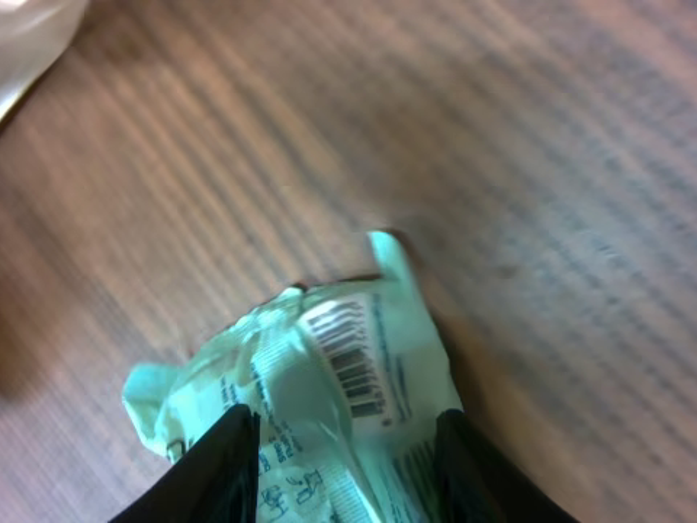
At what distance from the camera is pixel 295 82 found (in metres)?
0.116

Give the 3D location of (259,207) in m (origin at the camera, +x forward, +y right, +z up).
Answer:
(0.122, -0.023, 0.014)

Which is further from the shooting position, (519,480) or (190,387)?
(190,387)

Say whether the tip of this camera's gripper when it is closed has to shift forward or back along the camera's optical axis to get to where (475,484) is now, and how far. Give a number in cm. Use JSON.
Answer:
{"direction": "back", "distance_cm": 2.8}

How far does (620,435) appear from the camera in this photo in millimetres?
112

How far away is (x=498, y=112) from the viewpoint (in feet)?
0.357

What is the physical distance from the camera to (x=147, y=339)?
5.21 inches

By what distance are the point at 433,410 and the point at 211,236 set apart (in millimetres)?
71

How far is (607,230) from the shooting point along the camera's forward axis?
0.107 m

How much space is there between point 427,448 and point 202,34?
11.3 centimetres

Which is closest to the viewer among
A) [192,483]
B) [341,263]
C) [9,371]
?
[192,483]

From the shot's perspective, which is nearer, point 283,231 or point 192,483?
point 192,483

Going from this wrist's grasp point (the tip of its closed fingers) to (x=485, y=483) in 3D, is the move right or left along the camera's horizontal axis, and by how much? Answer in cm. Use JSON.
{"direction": "right", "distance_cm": 1.7}

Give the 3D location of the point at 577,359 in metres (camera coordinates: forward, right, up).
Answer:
(0.112, 0.055, -0.024)

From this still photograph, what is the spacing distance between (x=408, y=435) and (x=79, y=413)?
10.0 cm

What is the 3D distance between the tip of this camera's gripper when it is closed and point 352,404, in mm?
8

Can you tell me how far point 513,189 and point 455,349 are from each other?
0.041 m

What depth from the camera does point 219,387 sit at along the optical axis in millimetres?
111

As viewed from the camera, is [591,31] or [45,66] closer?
[591,31]

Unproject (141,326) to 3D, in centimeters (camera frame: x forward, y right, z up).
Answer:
(13.2, -5.8, -1.8)

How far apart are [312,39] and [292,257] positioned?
0.054 metres

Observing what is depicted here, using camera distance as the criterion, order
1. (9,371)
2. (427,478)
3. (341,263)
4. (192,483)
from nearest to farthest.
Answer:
(192,483)
(427,478)
(341,263)
(9,371)

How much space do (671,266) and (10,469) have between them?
193 millimetres

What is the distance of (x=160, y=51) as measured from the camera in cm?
12.2

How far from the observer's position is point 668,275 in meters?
0.106

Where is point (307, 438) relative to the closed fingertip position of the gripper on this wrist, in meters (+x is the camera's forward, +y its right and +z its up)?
(0.005, -0.011, -0.003)

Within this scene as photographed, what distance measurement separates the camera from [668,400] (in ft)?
0.358
